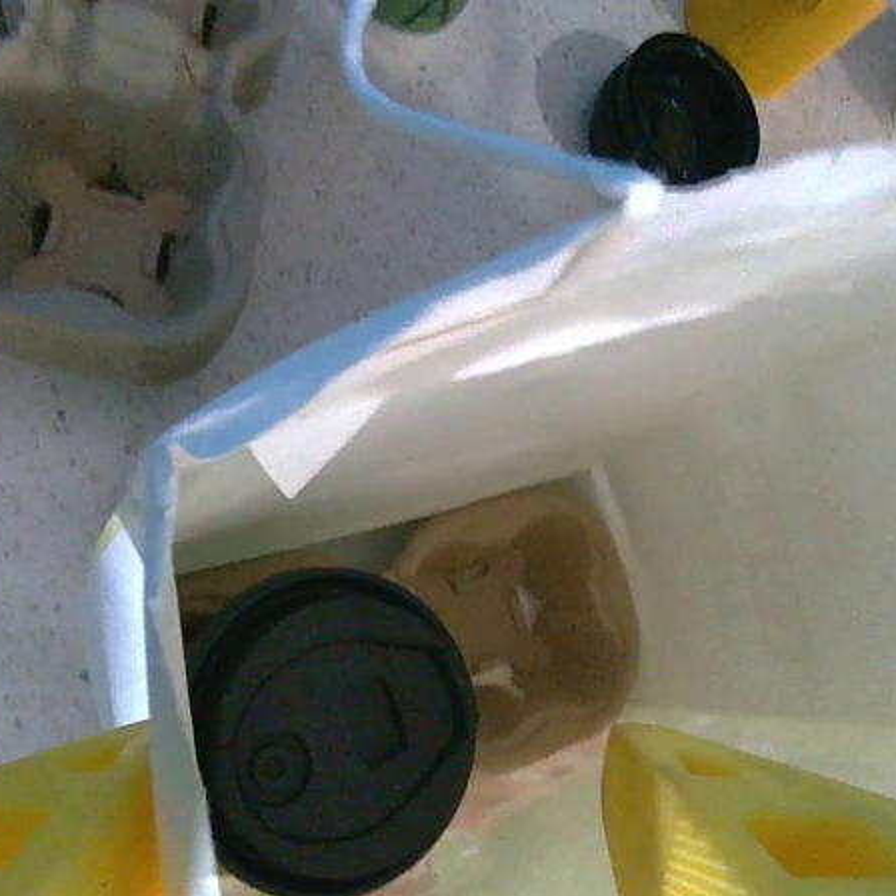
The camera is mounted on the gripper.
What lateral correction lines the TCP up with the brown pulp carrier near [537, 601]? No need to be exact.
From here, 6 centimeters to the right.
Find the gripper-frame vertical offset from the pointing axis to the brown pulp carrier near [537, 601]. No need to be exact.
The gripper should go 13 centimeters down.
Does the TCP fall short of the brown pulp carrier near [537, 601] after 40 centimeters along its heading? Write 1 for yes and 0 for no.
0
